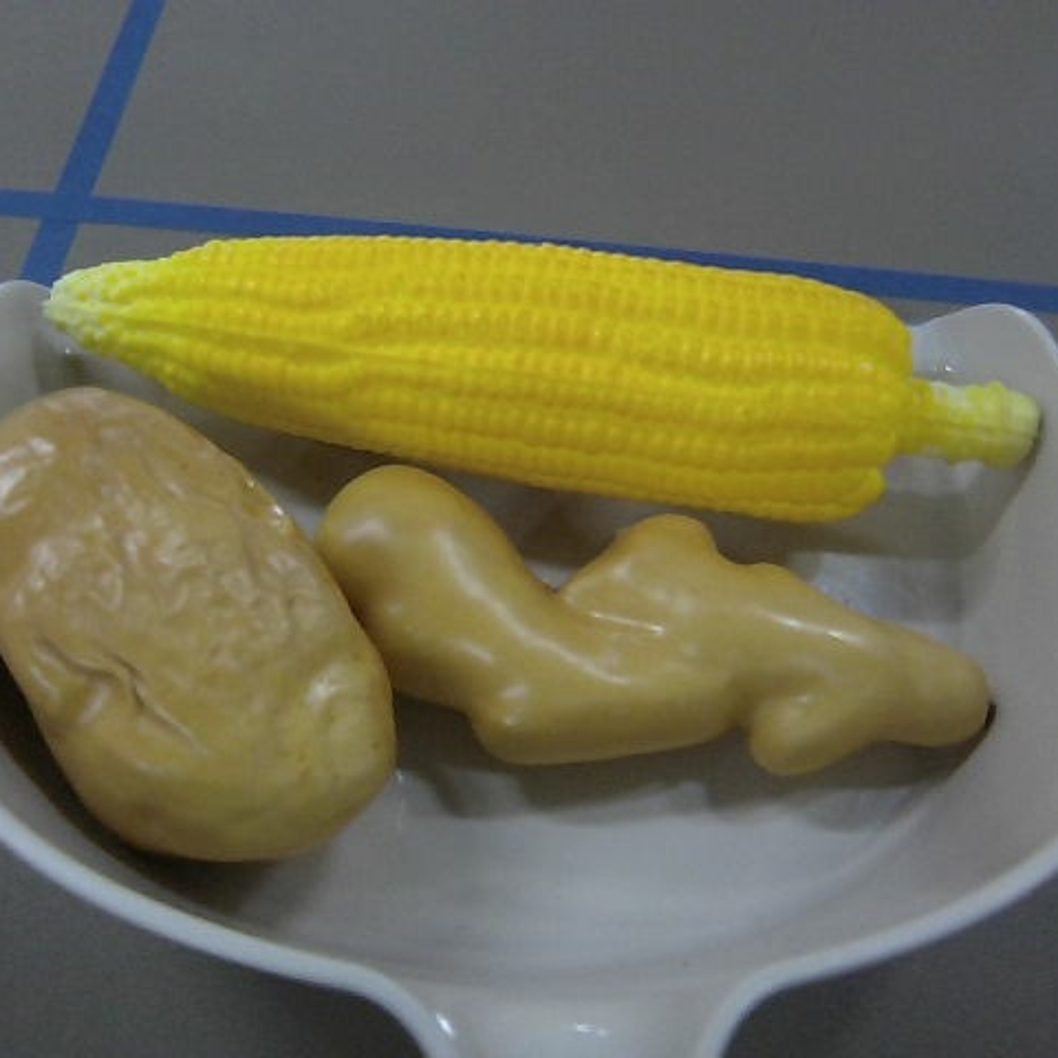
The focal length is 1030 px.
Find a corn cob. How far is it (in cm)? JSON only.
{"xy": [545, 364], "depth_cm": 19.0}
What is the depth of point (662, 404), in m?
0.191
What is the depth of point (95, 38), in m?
0.310
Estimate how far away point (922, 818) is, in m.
0.196
